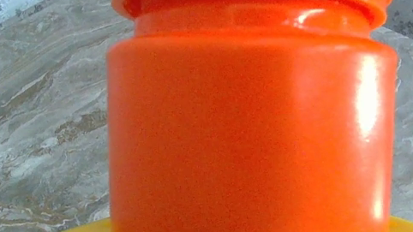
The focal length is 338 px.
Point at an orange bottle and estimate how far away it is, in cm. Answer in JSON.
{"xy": [247, 150], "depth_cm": 4.9}
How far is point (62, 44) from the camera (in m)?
0.47
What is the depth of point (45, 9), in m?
0.51
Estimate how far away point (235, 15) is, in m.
0.05
